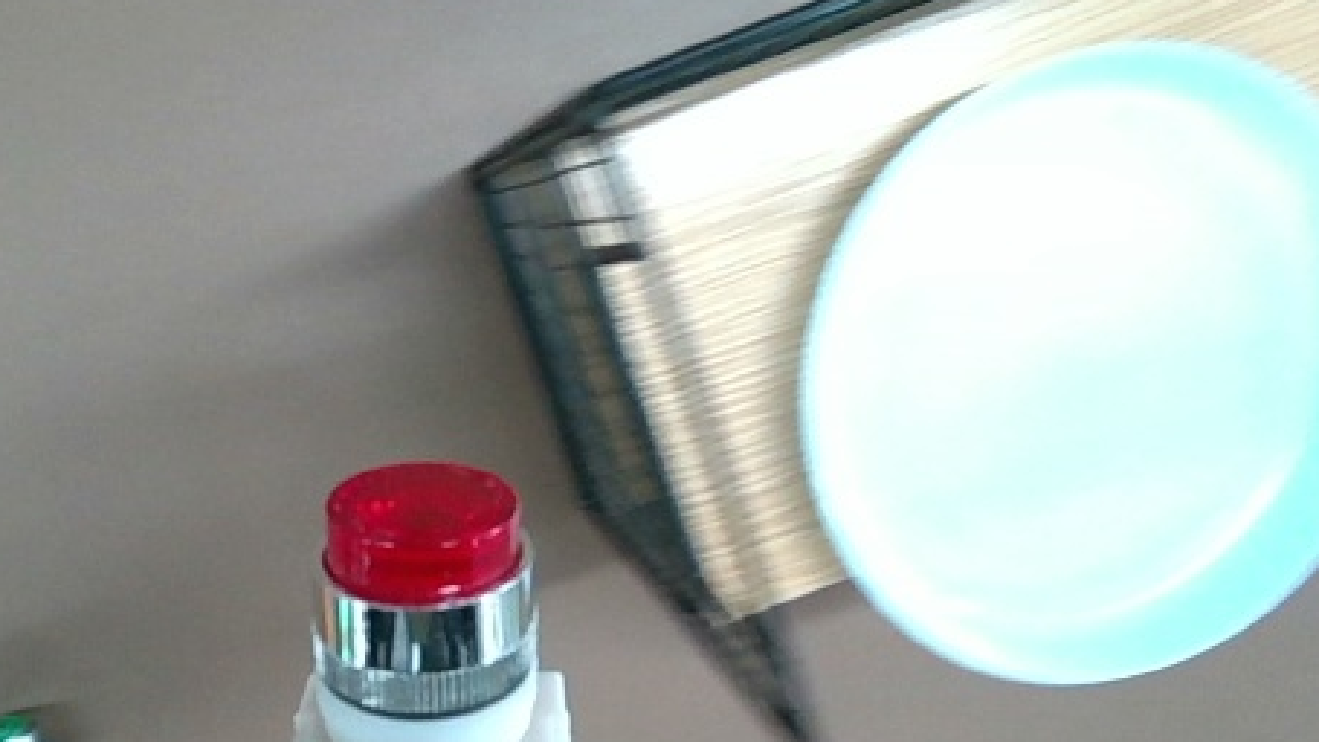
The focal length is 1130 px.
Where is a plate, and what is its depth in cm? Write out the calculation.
Position in the image: (1105, 381)
Edge pixels: (1104, 47), (1104, 679)
Size in the image = 679 - 47 = 632 px
Real size: about 18.7 cm
Distance = focal length * real size / size in the image = 1130 * 18.7 / 632 = 33.4 cm
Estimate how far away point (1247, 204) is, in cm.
33.7
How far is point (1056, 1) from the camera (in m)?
0.316
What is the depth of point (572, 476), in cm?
48.7
